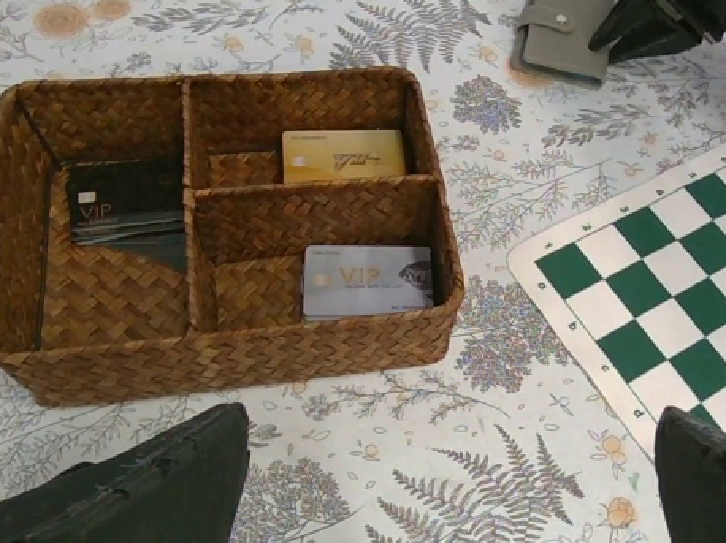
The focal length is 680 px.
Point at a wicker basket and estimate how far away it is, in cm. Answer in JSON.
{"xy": [175, 350], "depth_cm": 36.7}
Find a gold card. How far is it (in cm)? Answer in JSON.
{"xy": [325, 154], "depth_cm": 48.6}
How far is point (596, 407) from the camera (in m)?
0.457
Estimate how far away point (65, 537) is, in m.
0.081
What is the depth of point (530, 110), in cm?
56.6
